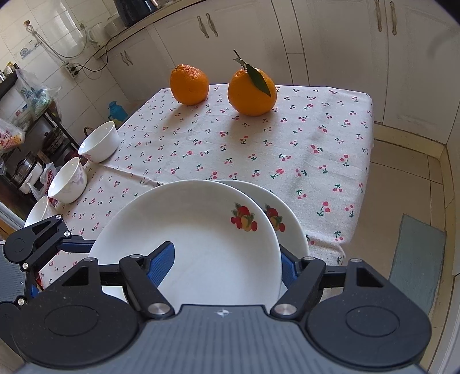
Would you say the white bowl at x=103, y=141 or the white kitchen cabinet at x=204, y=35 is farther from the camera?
the white kitchen cabinet
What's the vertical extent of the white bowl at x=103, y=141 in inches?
2.1 inches
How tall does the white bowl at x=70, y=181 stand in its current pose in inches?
2.1 inches
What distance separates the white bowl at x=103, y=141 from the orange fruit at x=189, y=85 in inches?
8.4 inches
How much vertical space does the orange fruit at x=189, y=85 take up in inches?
3.3 inches
